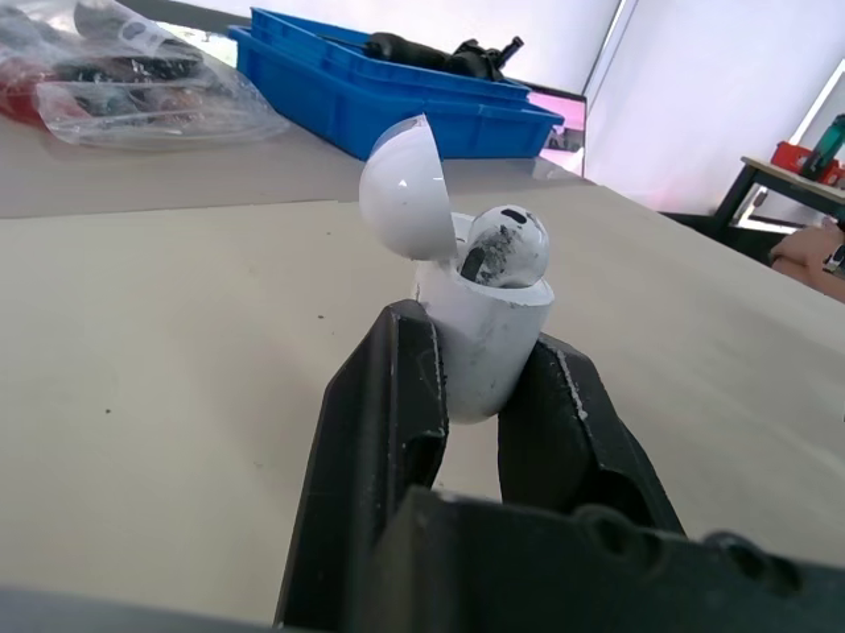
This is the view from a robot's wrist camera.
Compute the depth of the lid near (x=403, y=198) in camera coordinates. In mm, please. That's 75 mm.
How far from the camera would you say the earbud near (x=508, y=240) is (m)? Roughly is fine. That's 0.08 m.
